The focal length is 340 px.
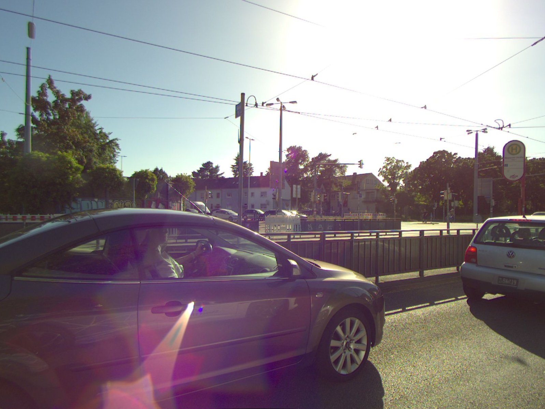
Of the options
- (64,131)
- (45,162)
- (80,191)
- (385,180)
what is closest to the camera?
(45,162)

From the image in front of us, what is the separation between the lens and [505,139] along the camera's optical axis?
413 inches

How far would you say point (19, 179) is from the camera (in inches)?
722

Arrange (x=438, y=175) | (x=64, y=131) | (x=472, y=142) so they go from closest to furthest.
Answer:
(x=64, y=131) < (x=472, y=142) < (x=438, y=175)

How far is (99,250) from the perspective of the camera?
3163mm

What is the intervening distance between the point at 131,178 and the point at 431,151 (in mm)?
65565

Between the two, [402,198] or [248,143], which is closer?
[248,143]

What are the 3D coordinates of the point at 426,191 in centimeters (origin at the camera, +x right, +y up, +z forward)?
(3569, 296, 7934)

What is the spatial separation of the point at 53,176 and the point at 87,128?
28924 millimetres

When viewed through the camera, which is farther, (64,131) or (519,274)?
(64,131)

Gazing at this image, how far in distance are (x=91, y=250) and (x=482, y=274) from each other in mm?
5674

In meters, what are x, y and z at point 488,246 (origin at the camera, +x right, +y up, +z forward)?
(3.49, -0.66, 5.57)

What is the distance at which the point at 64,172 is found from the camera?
19.6 metres

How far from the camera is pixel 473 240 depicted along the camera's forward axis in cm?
597

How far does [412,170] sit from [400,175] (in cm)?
760

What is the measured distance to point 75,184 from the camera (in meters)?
20.7

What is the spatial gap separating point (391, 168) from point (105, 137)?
187 ft

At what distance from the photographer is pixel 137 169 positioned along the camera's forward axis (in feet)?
78.3

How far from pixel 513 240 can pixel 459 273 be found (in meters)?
0.93

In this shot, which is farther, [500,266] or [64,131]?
[64,131]

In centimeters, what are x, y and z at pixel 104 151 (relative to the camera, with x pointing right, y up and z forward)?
(-2351, 706, 4593)

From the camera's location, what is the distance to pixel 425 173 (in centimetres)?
6885

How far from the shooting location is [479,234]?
5.94m
